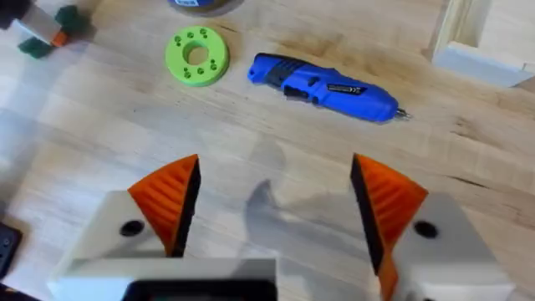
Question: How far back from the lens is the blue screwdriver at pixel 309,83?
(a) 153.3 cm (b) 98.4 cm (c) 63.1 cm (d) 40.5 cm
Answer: (d)

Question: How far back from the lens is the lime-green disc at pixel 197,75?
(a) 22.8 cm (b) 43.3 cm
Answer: (b)

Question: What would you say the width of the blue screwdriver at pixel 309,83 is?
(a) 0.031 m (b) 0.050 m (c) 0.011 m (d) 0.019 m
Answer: (b)

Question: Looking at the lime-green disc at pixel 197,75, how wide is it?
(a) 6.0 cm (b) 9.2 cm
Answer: (b)

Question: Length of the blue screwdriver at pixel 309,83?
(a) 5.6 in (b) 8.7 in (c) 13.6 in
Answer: (b)

